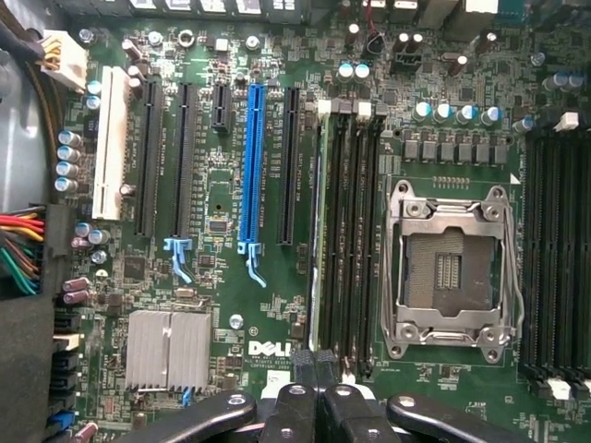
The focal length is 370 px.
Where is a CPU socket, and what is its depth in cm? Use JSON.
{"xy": [446, 286], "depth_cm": 21.1}
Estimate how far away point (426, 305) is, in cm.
21.0
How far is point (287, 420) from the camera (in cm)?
8.3
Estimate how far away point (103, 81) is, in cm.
20.3
